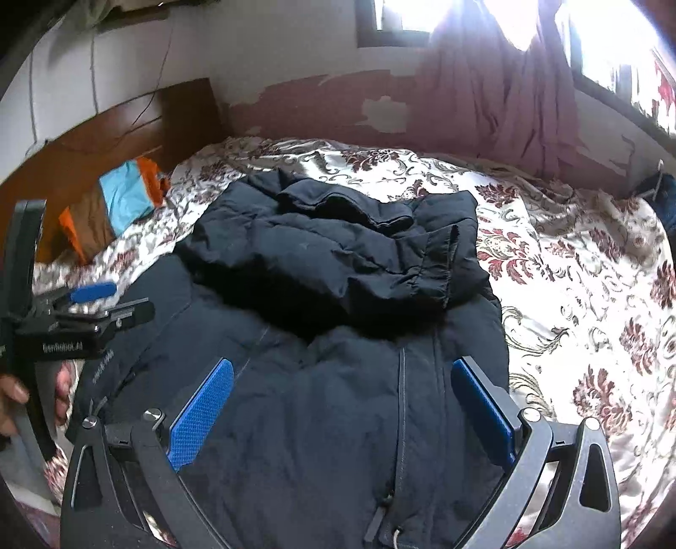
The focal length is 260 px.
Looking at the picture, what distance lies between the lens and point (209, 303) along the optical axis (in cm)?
32.0

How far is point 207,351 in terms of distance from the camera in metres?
0.261

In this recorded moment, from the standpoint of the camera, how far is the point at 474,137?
778mm

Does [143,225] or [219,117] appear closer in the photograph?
[143,225]

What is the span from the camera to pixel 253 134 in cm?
120.2

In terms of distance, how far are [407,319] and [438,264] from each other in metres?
0.072

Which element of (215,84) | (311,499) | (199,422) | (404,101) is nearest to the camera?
(199,422)

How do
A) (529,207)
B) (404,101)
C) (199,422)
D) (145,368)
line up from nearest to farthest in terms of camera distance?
(199,422) < (145,368) < (529,207) < (404,101)

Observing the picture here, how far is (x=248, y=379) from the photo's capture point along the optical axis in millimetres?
259

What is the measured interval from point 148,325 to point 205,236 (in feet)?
0.538

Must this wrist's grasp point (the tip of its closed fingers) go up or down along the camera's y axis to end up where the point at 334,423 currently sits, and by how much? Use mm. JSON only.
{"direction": "down", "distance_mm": 76}

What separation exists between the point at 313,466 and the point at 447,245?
10.41 inches

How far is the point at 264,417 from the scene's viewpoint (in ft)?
0.700

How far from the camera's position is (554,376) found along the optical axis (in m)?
0.206

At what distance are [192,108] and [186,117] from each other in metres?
0.068

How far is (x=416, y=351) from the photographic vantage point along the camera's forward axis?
25.1cm

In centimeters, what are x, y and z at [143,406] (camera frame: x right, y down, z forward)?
(-21.1, 13.0, 19.4)

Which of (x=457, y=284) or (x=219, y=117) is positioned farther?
(x=219, y=117)

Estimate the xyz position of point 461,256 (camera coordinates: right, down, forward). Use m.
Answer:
(0.138, -0.033, 0.279)

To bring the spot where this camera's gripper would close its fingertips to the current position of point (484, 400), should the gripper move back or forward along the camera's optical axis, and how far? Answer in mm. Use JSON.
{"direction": "back", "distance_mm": 49}

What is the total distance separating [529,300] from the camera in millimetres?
274

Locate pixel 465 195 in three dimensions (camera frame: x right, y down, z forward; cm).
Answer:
(20.7, -15.0, 38.3)

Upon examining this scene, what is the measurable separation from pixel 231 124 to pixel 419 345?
1.552 m

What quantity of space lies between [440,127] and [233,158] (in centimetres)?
88.9

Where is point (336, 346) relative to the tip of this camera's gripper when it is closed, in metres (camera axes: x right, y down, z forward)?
(-0.007, 0.032, 0.153)

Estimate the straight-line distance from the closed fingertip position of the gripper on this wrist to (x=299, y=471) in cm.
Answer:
11.1

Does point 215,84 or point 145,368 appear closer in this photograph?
point 145,368
